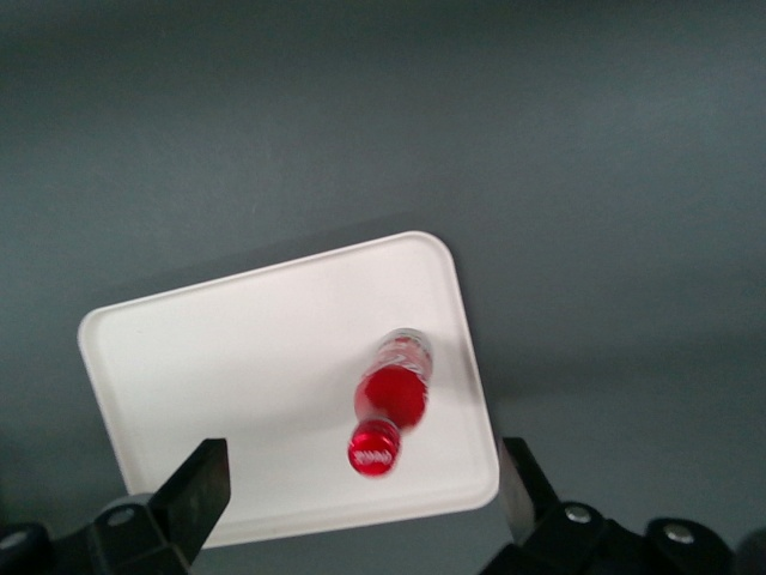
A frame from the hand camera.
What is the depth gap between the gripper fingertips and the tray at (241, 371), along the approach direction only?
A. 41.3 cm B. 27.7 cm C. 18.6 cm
B. 27.7 cm
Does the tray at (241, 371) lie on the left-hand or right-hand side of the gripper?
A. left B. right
A. left
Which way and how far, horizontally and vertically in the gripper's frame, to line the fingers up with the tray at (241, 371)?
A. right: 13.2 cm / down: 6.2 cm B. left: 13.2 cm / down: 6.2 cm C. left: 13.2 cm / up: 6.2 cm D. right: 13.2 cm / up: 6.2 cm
B. left: 13.2 cm / down: 6.2 cm
